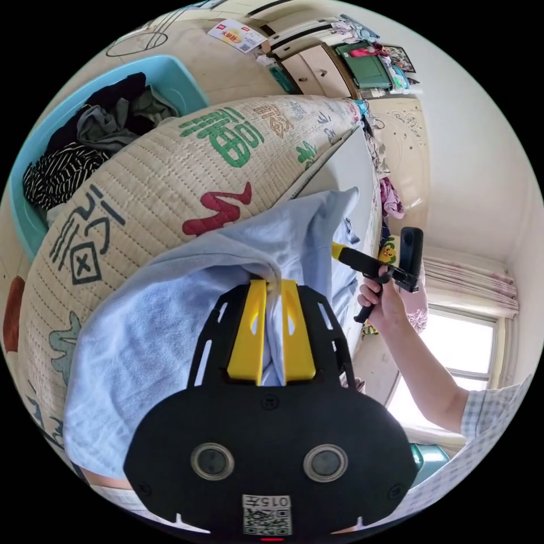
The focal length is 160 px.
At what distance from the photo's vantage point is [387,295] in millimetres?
232

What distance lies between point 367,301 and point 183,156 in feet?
1.140

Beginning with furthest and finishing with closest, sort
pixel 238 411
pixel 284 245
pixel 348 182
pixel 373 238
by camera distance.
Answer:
pixel 373 238 → pixel 348 182 → pixel 284 245 → pixel 238 411

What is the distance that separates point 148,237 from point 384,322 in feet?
1.196

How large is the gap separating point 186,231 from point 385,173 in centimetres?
162.8

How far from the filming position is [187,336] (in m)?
0.138

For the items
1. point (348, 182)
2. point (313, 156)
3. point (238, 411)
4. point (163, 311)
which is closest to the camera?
point (238, 411)

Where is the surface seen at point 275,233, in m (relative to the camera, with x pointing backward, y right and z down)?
(-0.199, 0.003, -0.056)

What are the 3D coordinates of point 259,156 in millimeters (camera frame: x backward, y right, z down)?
(-181, -18, -166)

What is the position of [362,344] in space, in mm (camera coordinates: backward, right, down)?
(-1561, 1022, 765)

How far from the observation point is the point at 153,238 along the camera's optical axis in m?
0.109

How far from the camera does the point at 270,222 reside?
189 mm

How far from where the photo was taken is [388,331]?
24.3 centimetres

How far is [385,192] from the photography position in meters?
1.251

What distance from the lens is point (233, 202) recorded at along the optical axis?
6.54 inches

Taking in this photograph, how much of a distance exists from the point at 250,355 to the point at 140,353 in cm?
11.7

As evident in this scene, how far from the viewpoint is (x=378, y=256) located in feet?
4.577

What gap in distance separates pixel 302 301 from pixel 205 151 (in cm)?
17.7

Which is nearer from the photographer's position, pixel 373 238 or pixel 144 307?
pixel 144 307

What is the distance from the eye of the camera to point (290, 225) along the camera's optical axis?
8.46 inches

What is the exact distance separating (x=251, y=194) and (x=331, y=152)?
0.340 m

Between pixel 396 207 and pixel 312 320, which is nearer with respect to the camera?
pixel 312 320

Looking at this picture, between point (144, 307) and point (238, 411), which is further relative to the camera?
point (144, 307)
